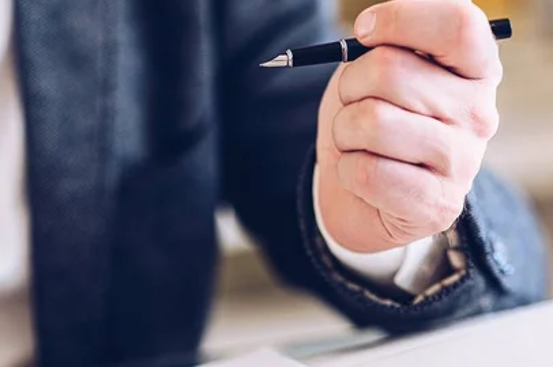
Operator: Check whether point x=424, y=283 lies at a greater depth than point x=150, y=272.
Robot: no
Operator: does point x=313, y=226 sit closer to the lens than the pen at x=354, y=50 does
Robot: no
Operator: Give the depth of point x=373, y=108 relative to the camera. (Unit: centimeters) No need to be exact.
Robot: 69 cm
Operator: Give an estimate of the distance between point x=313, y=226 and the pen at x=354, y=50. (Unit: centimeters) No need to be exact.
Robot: 16 cm
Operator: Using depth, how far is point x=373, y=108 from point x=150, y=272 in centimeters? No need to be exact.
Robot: 36 cm
